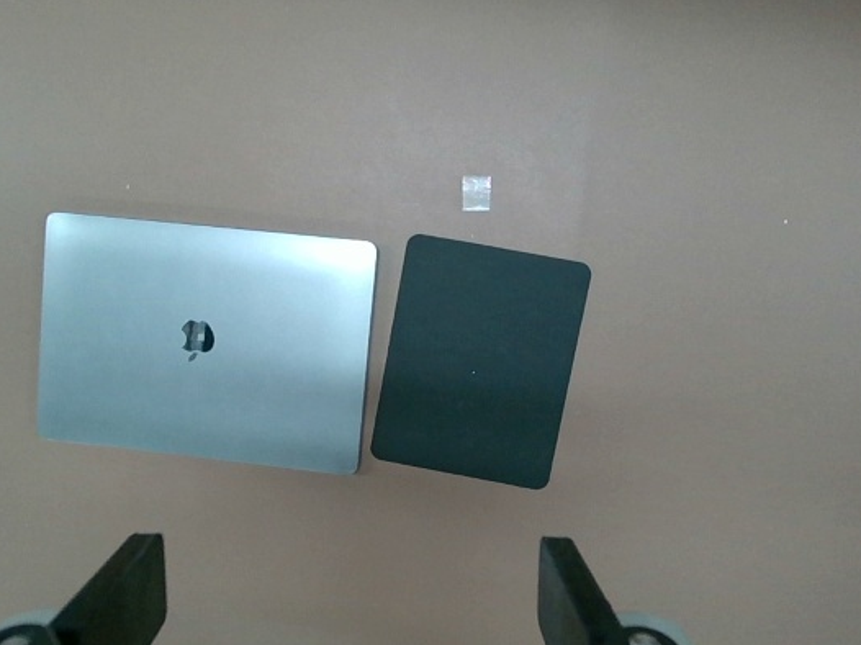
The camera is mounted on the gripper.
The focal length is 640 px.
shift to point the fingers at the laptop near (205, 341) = Left: 15.8 centimeters / up: 0.0 centimeters.
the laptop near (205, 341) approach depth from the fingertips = 40.4 centimeters.
